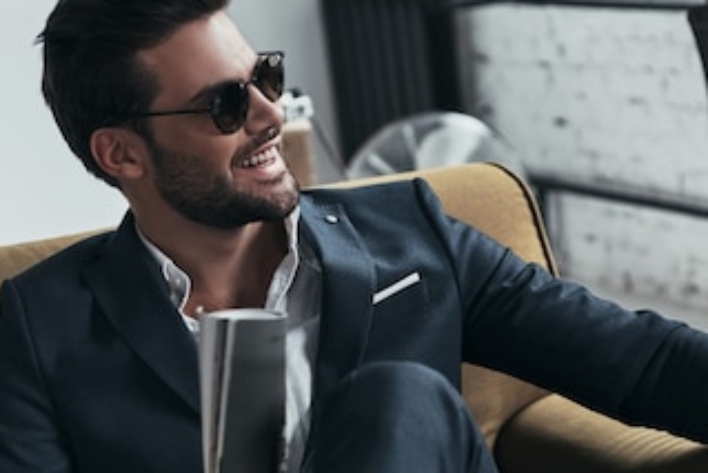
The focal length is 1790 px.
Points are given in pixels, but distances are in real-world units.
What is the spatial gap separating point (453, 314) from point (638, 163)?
9.51ft

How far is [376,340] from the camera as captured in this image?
178 cm

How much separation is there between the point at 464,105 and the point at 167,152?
351 cm

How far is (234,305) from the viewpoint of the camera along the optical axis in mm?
1829

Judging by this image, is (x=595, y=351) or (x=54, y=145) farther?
(x=54, y=145)

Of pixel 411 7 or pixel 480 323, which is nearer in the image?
pixel 480 323

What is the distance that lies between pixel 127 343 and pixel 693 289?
120 inches

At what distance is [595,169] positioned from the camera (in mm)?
4804

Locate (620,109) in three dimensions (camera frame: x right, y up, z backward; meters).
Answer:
(0.69, 0.33, -4.65)

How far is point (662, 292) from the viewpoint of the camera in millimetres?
4682

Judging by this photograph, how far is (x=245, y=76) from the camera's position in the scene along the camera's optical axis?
5.81 feet

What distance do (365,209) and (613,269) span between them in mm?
3066

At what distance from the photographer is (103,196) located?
5121mm

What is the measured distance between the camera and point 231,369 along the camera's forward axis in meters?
1.22

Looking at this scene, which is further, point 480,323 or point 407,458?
point 480,323

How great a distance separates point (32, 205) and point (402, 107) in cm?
112

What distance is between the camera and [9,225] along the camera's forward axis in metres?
4.99

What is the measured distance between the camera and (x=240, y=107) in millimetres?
1762

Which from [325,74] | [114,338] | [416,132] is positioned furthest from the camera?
[325,74]

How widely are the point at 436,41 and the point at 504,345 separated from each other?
340 cm

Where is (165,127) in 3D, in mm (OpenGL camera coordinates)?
(-186, 107, -1783)

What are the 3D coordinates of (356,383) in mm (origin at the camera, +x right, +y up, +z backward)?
(2, -124, -1513)

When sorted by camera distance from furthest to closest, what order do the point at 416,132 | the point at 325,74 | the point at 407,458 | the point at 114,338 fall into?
the point at 325,74 → the point at 416,132 → the point at 114,338 → the point at 407,458
